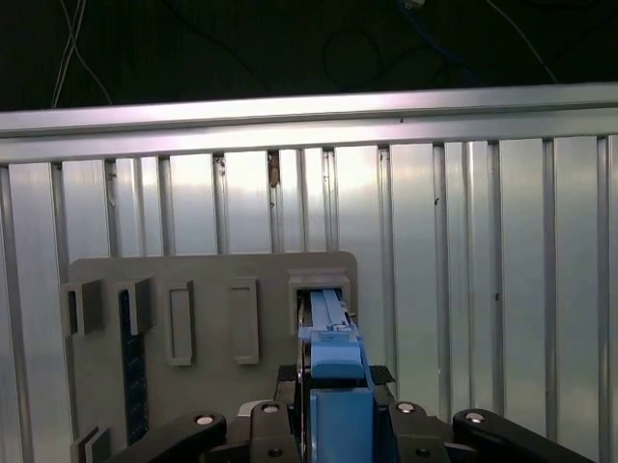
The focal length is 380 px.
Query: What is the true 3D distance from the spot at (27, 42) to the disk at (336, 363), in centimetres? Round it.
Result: 141
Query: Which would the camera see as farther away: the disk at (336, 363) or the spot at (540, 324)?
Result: spot at (540, 324)
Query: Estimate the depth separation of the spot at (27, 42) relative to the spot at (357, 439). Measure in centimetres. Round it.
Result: 98
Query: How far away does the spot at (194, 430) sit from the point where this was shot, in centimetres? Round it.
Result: 10
